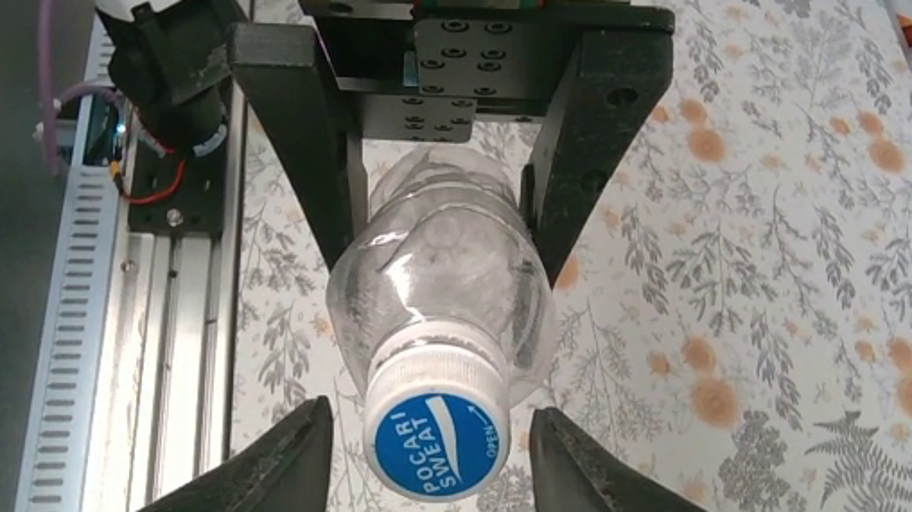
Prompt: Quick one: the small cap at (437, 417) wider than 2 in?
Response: no

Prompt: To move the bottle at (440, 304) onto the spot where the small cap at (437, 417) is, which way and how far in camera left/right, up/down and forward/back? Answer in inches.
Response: 0.0 to the left, 0.9 down, 1.1 back

